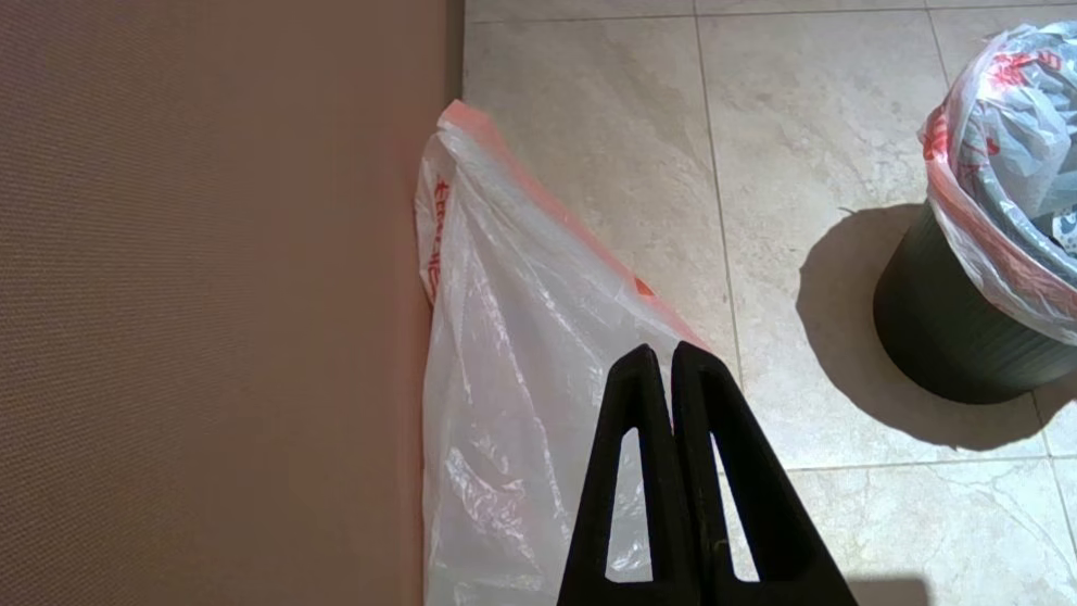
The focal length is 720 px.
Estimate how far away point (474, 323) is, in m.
0.514
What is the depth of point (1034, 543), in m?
0.689
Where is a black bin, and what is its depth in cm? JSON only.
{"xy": [949, 336], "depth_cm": 64.5}
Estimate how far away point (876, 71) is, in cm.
87.8
